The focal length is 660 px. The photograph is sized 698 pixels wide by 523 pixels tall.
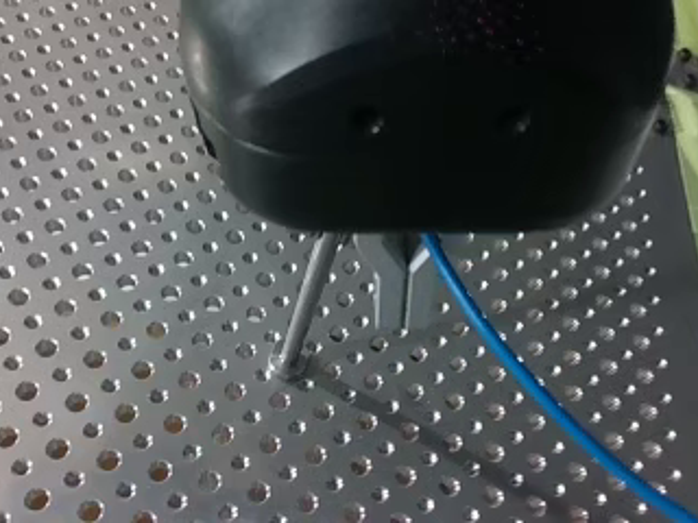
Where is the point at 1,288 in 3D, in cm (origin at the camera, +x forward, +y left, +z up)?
(29.2, 15.2, -1.2)

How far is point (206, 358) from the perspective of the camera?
29.5cm

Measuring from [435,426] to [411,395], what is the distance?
0.057 ft

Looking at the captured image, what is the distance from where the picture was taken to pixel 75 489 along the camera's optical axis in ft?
0.834

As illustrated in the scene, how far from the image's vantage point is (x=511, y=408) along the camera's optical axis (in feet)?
1.031

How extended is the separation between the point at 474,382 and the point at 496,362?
0.017 meters

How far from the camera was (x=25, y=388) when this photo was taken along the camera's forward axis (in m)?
0.274

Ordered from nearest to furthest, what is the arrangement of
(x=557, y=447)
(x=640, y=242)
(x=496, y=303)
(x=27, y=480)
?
(x=27, y=480)
(x=557, y=447)
(x=496, y=303)
(x=640, y=242)

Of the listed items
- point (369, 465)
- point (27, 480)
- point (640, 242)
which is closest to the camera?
point (27, 480)

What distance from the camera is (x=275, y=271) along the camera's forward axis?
0.327 meters

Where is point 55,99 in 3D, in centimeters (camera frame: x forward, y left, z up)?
(35.6, 15.5, 8.6)

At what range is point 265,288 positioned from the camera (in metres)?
0.321

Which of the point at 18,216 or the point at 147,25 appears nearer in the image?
the point at 18,216

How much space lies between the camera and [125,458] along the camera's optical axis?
0.264 meters

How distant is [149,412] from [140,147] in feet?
0.489

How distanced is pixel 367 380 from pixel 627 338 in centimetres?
14.7

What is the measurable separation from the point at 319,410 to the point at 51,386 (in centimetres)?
11.3

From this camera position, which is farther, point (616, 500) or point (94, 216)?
point (94, 216)

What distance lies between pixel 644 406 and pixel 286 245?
197 mm

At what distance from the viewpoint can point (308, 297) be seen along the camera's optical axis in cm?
24.8

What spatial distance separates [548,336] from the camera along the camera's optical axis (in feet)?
1.129

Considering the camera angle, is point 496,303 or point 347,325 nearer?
point 347,325

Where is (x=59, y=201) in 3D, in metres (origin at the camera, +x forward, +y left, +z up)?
(0.323, 0.139, 0.029)
